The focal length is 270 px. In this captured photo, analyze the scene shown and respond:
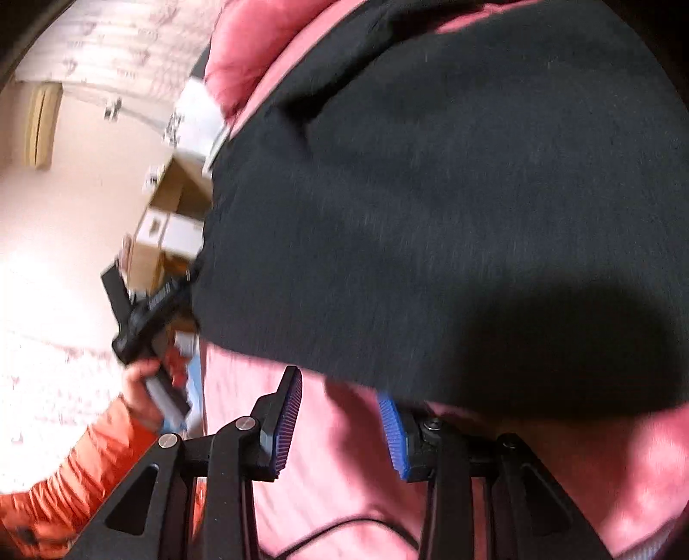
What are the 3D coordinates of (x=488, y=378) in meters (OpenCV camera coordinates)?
(0.049, 0.026, 0.075)

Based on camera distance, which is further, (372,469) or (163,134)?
(163,134)

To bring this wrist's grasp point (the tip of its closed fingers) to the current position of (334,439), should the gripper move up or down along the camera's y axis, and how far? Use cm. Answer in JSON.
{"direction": "down", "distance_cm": 3.4}

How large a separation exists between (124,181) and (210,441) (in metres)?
2.545

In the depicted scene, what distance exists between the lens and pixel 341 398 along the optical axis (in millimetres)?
126

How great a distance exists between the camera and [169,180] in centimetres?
156.2

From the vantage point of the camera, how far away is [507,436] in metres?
0.065

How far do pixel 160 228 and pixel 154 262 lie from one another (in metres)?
0.208

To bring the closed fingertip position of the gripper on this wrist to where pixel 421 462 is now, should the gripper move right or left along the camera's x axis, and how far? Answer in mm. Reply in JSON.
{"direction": "right", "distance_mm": 23}

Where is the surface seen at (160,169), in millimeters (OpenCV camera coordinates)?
(-1420, -1047, 1590)

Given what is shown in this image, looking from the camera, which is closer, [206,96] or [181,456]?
[181,456]

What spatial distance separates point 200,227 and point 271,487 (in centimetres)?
167.9

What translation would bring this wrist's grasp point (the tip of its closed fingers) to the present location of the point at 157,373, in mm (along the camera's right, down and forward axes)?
(-202, 45, 110)

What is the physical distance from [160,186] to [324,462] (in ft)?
6.689

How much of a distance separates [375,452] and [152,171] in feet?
7.829

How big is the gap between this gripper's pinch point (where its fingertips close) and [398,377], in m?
0.041

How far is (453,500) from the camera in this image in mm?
45

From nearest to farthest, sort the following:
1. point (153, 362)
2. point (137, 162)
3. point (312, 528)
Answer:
1. point (312, 528)
2. point (153, 362)
3. point (137, 162)

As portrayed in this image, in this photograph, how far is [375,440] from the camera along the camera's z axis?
10.6 cm

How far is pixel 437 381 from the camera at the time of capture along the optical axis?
86mm

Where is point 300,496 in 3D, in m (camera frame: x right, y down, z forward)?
(-0.023, 0.121, 0.130)

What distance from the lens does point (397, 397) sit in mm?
93

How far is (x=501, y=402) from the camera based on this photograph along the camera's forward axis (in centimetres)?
7.2

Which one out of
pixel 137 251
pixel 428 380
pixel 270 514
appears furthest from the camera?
pixel 137 251

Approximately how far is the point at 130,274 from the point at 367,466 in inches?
69.49

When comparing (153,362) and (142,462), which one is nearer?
(142,462)

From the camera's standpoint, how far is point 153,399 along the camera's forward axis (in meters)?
0.239
